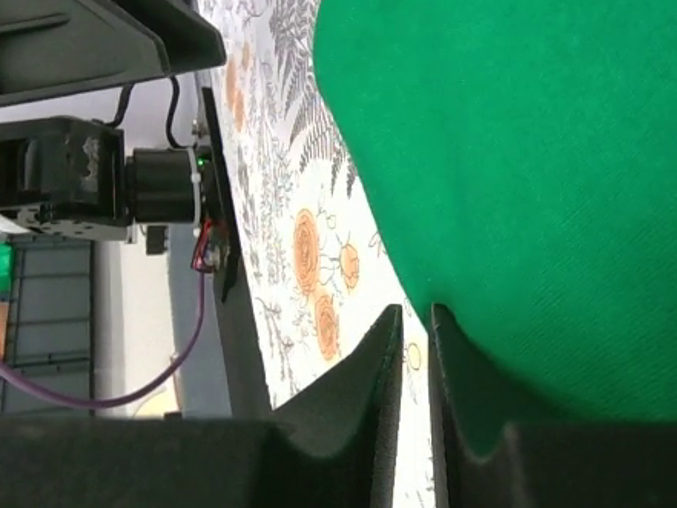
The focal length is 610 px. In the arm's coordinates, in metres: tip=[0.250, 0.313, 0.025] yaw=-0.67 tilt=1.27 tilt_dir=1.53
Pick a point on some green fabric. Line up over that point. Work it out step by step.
Green fabric: at (614, 86)
Spot straight below the gripper: (420, 315)
Offset right in the picture ≈ 0.067 m
Offset up in the picture ≈ 0.041 m
Picture right, in the arm's axes = (cos(yaw), sin(yaw)) = (cos(-0.67), sin(-0.67)) = (0.784, -0.621)
Picture up, in the arm's axes = (-sin(yaw), cos(yaw)) = (0.621, 0.784)
Move = offset right × picture right + offset up × picture up = 0.067 × (0.784, -0.621) + 0.041 × (0.621, 0.784) = (0.078, -0.009) m
New position = tip + move = (0.250, 0.313) + (0.078, -0.009) = (0.328, 0.304) m
Length of the move = √(0.078² + (-0.009)²) = 0.079 m
Lined up before moving (within 0.02 m)? 0.079 ≥ 0.02, so no
